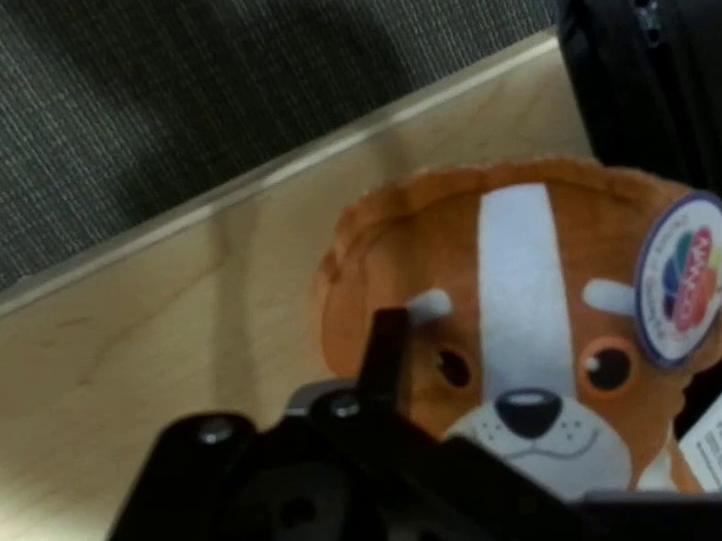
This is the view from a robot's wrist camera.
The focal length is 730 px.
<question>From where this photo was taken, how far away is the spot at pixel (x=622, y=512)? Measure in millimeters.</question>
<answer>89 mm.</answer>
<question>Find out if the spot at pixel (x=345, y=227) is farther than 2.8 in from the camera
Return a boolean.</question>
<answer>True</answer>
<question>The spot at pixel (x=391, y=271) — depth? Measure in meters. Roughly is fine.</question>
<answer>0.16 m.</answer>
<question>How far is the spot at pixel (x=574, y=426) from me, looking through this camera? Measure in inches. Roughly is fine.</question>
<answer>6 in.</answer>
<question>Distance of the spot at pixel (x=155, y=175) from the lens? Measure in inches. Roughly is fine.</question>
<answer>39 in.</answer>
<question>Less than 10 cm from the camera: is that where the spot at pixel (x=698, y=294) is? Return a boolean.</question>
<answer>False</answer>
